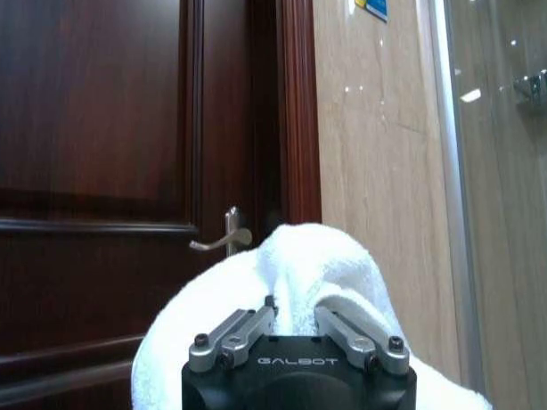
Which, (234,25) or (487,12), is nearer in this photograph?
(234,25)

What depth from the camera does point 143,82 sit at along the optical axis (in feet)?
1.721

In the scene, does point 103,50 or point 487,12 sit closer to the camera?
point 103,50

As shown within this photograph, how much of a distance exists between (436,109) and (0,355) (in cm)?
103.4

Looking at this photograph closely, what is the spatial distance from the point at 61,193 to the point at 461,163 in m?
0.947

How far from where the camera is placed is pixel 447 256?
80.8cm

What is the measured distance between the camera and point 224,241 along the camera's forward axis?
0.552m

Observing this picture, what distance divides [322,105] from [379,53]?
0.243 metres

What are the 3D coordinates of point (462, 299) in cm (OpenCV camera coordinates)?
(51.7, 19.3, 79.4)

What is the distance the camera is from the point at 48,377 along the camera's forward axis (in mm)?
412

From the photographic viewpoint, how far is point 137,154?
1.663ft

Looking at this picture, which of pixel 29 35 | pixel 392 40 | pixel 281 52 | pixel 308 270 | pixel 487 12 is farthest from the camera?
pixel 487 12

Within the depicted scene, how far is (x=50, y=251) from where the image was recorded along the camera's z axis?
42.8 cm

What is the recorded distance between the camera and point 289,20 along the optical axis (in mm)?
578

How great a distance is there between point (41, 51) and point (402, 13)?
830mm

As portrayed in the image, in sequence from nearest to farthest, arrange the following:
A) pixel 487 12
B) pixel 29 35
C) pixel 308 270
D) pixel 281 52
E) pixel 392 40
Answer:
pixel 308 270, pixel 29 35, pixel 281 52, pixel 392 40, pixel 487 12

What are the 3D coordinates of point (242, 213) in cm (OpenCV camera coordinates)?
(-6.4, 1.3, 59.4)

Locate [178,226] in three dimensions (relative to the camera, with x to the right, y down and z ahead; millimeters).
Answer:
(-172, 30, 527)

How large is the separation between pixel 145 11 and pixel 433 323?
0.836 m

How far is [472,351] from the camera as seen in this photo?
2.540ft

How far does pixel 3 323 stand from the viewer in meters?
0.392

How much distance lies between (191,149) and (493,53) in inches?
48.64

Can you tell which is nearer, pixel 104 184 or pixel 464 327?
pixel 104 184
